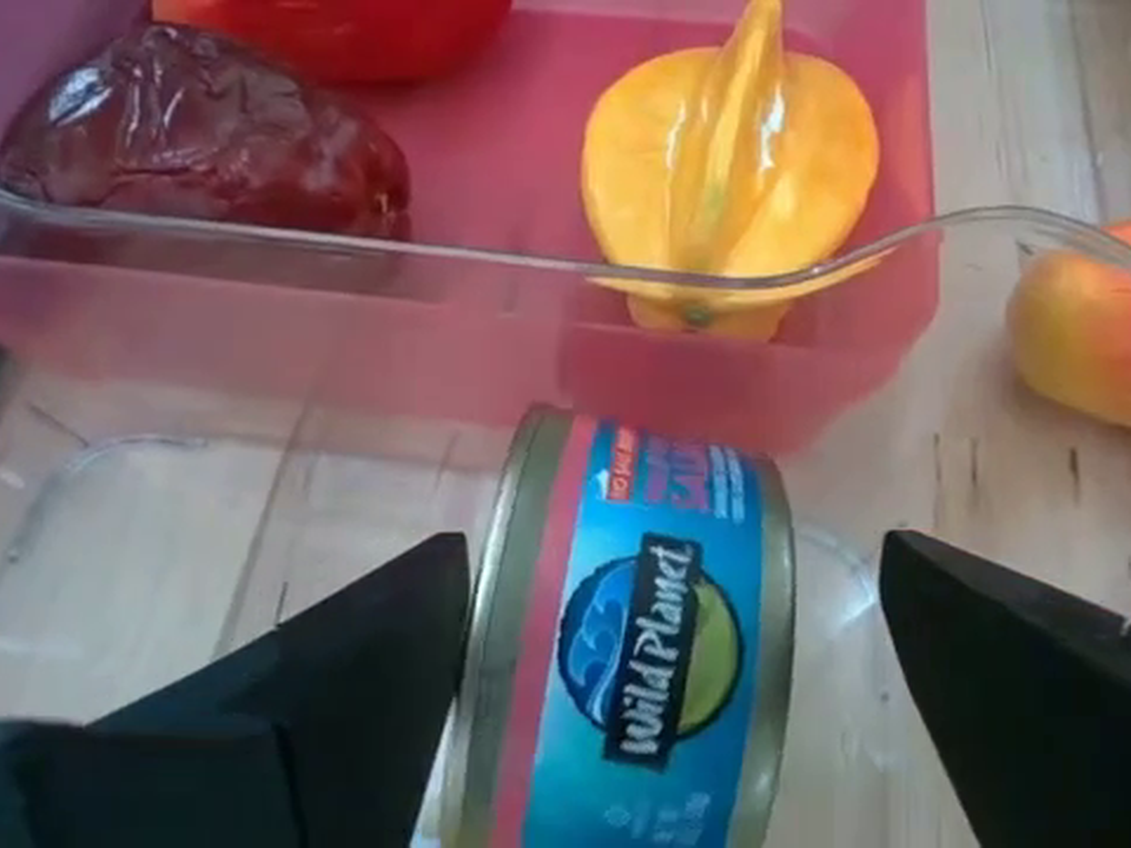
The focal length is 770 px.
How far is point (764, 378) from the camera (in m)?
0.16
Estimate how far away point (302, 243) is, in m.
0.14
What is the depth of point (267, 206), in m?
0.17
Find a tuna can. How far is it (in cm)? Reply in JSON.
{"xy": [646, 625], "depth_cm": 9.5}
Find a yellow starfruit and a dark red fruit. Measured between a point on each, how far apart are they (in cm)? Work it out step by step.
Yellow starfruit: at (729, 154), depth ≈ 16.5 cm
Dark red fruit: at (199, 154), depth ≈ 16.2 cm
Gap across the image ≈ 11.4 cm
Depth gap = 16.5 - 16.2 = 0.3 cm
Total distance = √(gap across the image² + depth gap²) = √(11.4² + 0.3²) = 11.4 cm
